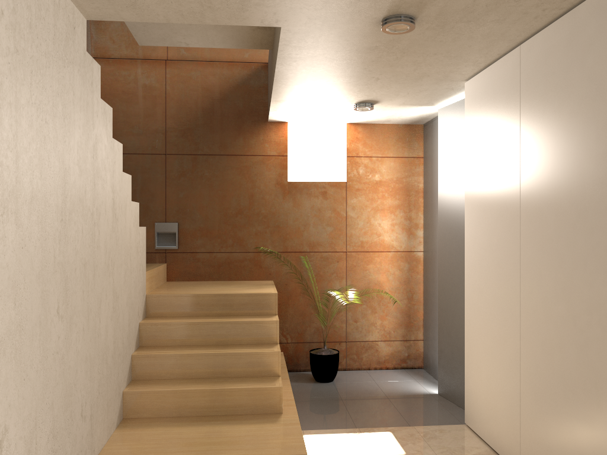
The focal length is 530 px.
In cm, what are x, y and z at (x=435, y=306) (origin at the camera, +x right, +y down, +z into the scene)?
(127, 76, 505)

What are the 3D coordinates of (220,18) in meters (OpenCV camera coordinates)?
(-0.42, -1.07, 2.68)

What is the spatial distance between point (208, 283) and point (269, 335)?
3.97 ft

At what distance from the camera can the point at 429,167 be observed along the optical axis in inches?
206

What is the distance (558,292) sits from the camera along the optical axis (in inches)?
104

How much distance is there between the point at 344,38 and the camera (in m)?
2.97

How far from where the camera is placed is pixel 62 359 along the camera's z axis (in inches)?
92.9

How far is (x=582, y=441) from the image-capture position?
2453 millimetres

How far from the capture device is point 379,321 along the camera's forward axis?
539 cm

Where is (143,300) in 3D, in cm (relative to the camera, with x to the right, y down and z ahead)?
(-125, 57, 411)

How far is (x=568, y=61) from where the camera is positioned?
256 cm

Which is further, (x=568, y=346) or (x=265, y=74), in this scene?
(x=265, y=74)

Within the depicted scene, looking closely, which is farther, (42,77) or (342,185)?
(342,185)

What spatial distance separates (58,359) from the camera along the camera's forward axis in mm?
2315

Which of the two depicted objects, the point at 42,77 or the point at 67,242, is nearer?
the point at 42,77

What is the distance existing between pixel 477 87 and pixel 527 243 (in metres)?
1.24

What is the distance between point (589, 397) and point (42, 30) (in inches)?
112

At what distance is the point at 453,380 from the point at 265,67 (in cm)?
342

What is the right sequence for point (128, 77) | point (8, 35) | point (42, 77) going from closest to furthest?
1. point (8, 35)
2. point (42, 77)
3. point (128, 77)

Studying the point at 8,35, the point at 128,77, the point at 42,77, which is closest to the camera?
the point at 8,35

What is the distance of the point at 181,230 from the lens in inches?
205

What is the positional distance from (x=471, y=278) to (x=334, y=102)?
1.87 metres

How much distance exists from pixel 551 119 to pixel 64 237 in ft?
8.06
